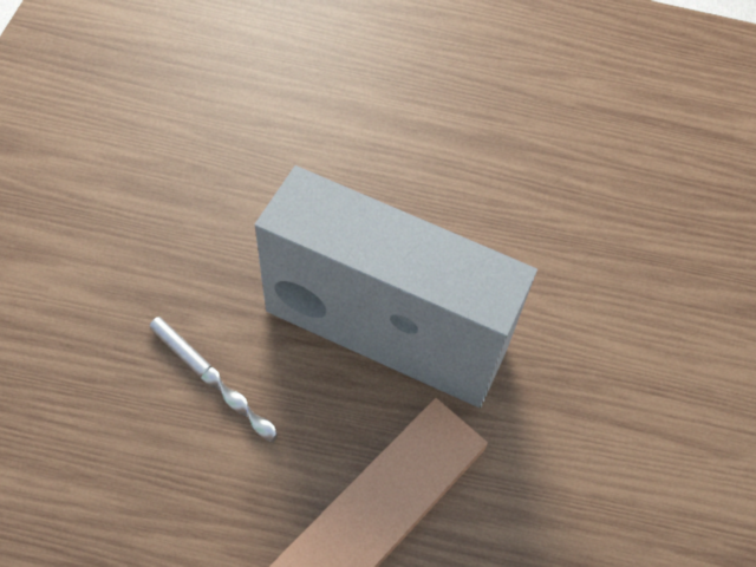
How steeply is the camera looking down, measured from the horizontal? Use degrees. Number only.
60
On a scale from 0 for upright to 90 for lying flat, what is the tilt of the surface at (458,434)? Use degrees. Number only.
90
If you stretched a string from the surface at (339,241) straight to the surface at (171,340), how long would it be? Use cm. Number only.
11
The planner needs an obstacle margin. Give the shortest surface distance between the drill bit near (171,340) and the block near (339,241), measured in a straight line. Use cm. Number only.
4
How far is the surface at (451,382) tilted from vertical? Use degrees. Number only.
0
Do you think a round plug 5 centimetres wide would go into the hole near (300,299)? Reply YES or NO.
NO
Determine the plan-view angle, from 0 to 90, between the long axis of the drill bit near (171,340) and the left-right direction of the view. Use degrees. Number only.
44
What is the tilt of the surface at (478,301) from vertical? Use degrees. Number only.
90
